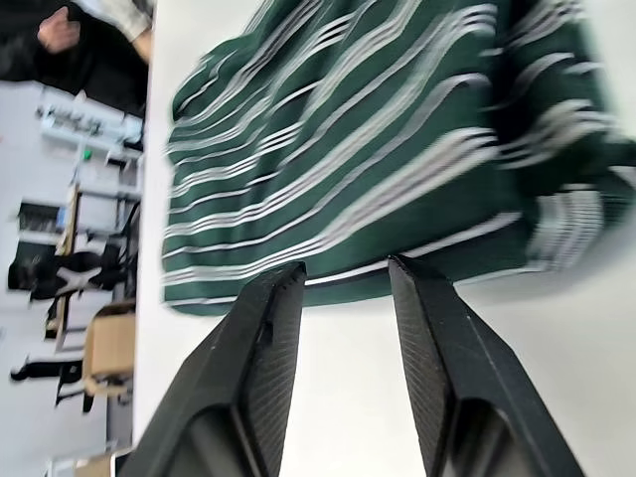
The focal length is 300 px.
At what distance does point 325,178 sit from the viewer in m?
0.154

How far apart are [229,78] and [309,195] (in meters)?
0.188

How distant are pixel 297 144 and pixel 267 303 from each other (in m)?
0.134

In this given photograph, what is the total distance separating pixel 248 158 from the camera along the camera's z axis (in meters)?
0.227

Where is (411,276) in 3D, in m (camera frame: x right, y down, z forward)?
(0.022, 0.006, 0.076)

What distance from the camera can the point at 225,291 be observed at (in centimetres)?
22.5

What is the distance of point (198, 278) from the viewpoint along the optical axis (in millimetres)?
249

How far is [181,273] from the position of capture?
26.6 centimetres

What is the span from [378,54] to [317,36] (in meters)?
0.067

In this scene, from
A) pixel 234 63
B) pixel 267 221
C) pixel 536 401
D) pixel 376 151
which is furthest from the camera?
pixel 234 63

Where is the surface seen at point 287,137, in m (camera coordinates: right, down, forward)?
(-0.024, -0.075, 0.192)

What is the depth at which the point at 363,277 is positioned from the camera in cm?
12.6

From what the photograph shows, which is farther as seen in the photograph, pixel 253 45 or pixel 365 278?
pixel 253 45

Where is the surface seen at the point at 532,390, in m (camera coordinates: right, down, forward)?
(0.036, 0.024, 0.053)

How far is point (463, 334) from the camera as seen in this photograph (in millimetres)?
59

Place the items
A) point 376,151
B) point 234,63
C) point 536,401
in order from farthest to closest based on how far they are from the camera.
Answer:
point 234,63, point 376,151, point 536,401

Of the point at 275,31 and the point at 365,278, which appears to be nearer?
the point at 365,278

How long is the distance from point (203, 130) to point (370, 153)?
237 mm

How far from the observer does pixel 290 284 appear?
0.259ft

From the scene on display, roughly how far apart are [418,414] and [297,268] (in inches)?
1.88

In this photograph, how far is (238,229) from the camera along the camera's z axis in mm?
223

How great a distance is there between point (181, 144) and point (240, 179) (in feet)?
0.488

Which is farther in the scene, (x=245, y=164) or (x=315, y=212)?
(x=245, y=164)
